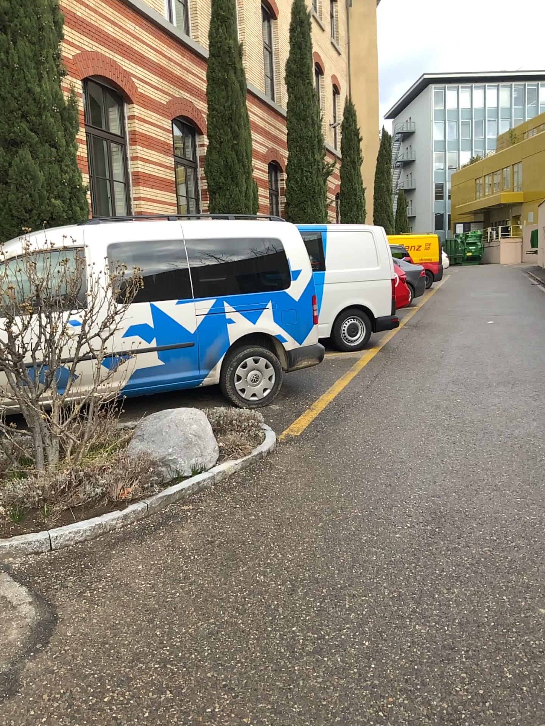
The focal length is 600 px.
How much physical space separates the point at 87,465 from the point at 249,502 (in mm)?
1006

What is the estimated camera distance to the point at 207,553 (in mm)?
3131

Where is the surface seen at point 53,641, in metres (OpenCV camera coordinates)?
(-0.88, 1.16, 2.44)

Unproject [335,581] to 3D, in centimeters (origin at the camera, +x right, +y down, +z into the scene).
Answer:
(30, 106, 282)

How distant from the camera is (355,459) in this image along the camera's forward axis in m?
4.33

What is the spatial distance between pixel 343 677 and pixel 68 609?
4.08 ft

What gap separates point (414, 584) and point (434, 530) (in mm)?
560

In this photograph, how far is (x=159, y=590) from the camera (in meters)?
2.79

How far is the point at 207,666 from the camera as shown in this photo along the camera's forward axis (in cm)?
227

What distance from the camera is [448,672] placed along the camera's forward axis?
87.2 inches

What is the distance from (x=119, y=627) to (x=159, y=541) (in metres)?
0.75

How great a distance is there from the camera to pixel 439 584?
2773 mm

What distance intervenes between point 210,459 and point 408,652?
6.67ft

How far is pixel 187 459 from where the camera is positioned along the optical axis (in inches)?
156

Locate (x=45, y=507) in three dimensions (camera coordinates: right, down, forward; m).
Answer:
(-1.27, 0.86, 3.40)

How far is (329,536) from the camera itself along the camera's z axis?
327cm

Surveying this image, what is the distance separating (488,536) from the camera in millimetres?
3182
